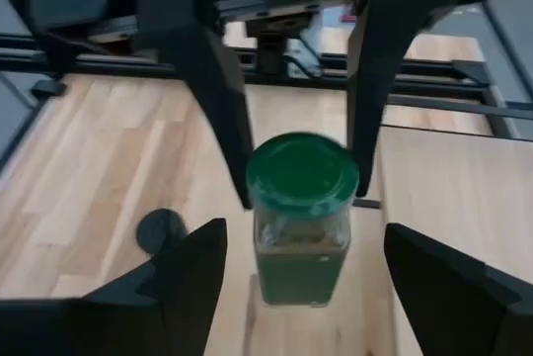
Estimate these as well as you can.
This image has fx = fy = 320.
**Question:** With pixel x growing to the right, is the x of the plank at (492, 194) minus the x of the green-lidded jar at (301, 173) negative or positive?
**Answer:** positive

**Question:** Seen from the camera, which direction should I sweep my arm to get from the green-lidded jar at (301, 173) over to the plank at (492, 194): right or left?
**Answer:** right

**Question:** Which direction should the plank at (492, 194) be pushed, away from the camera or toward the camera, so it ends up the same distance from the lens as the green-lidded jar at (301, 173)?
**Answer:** toward the camera

